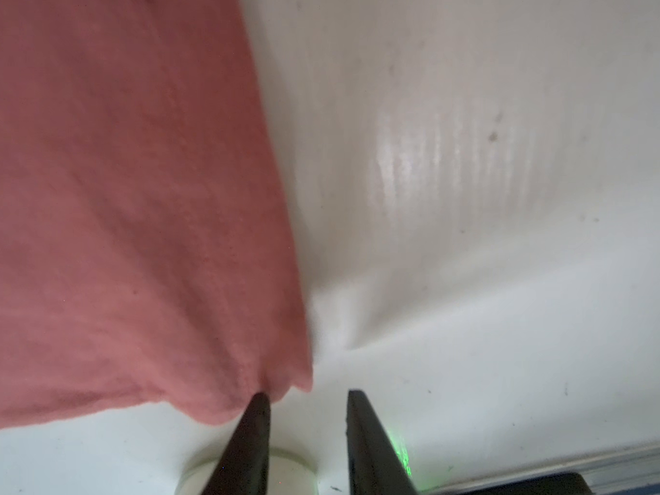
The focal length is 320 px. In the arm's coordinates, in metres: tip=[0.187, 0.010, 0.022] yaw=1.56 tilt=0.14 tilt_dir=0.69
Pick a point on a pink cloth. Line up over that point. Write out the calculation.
Pink cloth: pixel (66, 270)
Going straight down, the gripper lands at: (300, 372)
Gap right in the image ≈ -0.054 m
Gap up in the image ≈ 0.044 m
Image right, in the arm's axes = (cos(yaw), sin(yaw)) = (cos(1.56), sin(1.56)) = (0.011, 1.000)
Image up, in the arm's axes = (-sin(yaw), cos(yaw)) = (-1.000, 0.011)
Move = gap right * image right + gap up * image up = -0.054 * (0.011, 1.000) + 0.044 * (-1.000, 0.011) = (-0.045, -0.054) m
Target = tip + move = (0.187, 0.010) + (-0.045, -0.054) = (0.142, -0.044) m
Length of the move = sqrt((-0.045)^2 + (-0.054)^2) = 0.070 m
Already lined up (within 0.02 m)? 0.070 >= 0.02, so no
